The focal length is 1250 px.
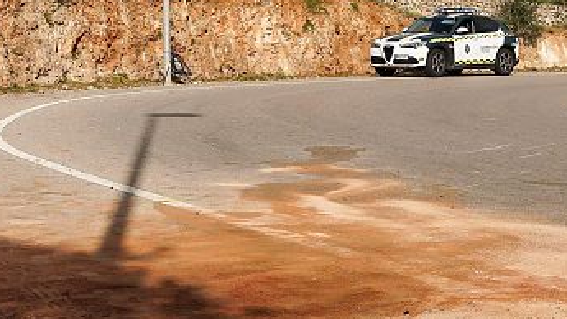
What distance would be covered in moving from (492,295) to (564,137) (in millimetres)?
9405

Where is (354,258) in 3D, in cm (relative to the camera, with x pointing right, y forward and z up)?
(42, 738, -58)

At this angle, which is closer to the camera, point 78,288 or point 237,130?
point 78,288

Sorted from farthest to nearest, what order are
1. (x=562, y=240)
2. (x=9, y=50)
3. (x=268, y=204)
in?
(x=9, y=50) → (x=268, y=204) → (x=562, y=240)

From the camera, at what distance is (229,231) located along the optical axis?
8509mm

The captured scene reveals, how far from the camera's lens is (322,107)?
2135 centimetres

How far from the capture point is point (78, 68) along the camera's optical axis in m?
37.2

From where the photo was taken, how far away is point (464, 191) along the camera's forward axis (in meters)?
10.5

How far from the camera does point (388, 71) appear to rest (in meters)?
38.0

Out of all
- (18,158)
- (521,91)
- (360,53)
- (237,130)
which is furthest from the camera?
(360,53)

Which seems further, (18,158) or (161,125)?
(161,125)

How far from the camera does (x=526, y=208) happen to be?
9.48 metres

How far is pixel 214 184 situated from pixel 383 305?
5.22 metres

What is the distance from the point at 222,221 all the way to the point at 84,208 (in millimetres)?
1293

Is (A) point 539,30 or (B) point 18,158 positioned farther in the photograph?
(A) point 539,30

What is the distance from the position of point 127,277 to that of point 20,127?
11106 millimetres

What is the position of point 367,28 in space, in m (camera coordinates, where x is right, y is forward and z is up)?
(3.13, 46.79, 4.89)

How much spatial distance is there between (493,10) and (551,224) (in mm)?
43382

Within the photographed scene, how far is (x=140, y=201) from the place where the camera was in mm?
10072

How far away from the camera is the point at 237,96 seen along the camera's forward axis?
25.1 metres

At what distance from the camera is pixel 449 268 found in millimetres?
7033

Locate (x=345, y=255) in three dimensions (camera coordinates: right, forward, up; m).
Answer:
(0.37, 7.49, -0.57)

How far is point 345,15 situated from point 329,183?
1402 inches
